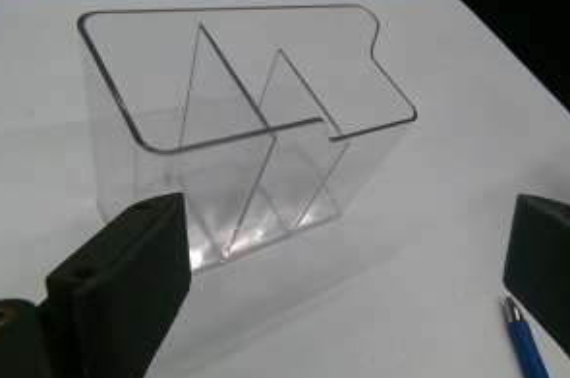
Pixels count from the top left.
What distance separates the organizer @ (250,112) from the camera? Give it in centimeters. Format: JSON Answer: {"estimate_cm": 17.9}
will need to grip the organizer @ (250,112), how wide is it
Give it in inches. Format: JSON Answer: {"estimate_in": 5.4}
